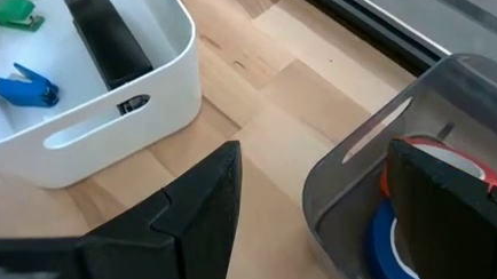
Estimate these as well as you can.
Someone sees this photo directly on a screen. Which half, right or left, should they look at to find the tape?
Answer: right
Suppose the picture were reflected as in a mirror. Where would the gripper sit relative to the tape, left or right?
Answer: right
